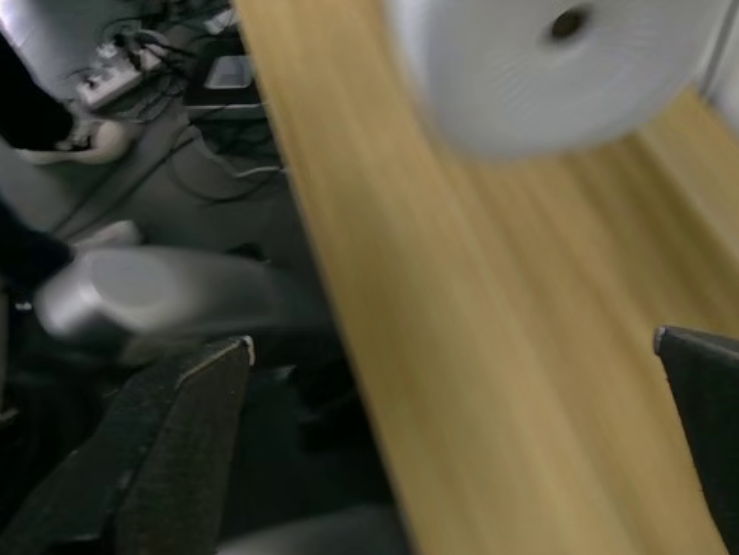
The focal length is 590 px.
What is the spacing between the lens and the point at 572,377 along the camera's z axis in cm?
33.1

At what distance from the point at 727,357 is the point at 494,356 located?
270 millimetres

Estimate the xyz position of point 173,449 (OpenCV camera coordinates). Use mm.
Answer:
(-24, 21, 72)

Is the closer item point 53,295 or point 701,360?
point 701,360

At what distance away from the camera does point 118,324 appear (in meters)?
0.41

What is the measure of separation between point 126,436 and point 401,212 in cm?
34.3

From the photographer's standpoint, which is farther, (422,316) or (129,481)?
(422,316)

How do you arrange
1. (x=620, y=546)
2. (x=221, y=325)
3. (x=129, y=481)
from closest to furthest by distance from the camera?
(x=129, y=481)
(x=620, y=546)
(x=221, y=325)

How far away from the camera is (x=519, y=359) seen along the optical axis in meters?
0.34

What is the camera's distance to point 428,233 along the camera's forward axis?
1.286 feet

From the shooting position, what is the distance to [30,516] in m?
0.06

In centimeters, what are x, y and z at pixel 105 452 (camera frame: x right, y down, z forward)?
(-3.0, 2.0, 6.8)

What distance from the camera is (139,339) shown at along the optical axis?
41.6cm

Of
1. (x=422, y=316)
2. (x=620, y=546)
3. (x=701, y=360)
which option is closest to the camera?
(x=701, y=360)

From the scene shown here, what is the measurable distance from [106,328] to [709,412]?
0.40 meters

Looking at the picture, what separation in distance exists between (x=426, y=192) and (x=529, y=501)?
20.9 centimetres

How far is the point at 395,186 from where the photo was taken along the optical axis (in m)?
0.41

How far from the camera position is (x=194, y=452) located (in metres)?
0.08

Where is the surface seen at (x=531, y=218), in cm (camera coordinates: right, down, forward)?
(10.7, -3.9, 38.4)

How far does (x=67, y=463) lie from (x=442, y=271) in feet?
1.05

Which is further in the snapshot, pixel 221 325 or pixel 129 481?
pixel 221 325

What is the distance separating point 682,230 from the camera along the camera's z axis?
362 millimetres
